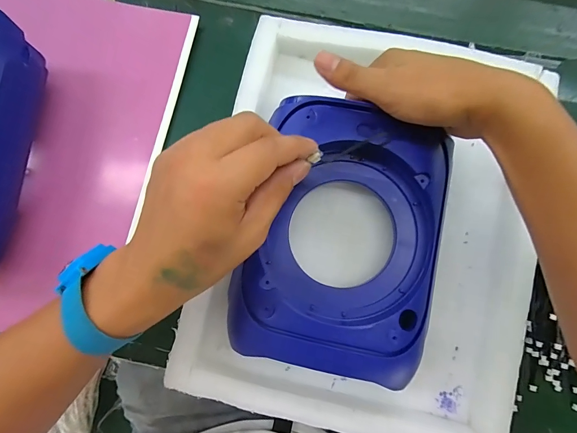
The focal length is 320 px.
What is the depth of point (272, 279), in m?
0.247
